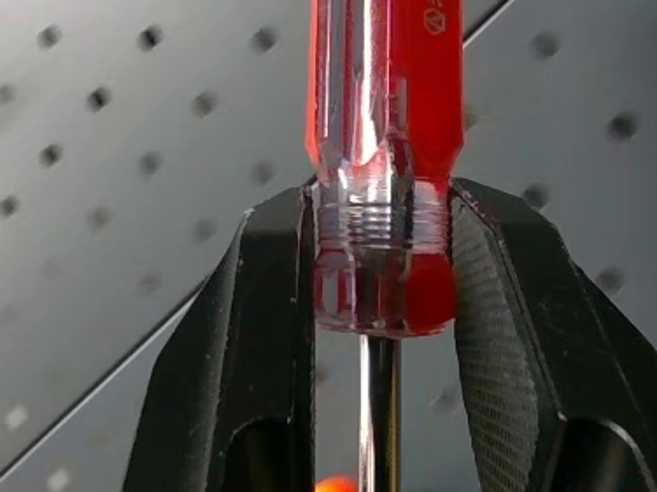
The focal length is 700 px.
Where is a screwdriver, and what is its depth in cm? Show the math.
Pixel: (388, 21)
Endpoints: (309, 150), (458, 150)
Size in the image = 458 - 309 = 149 px
True size ≈ 2.2 cm
Distance from the camera = focal length · true size / size in the image = 700 · 2.2 / 149 = 10.3 cm
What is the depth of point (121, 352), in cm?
22.6
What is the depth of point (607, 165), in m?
0.165
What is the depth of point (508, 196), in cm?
9.0
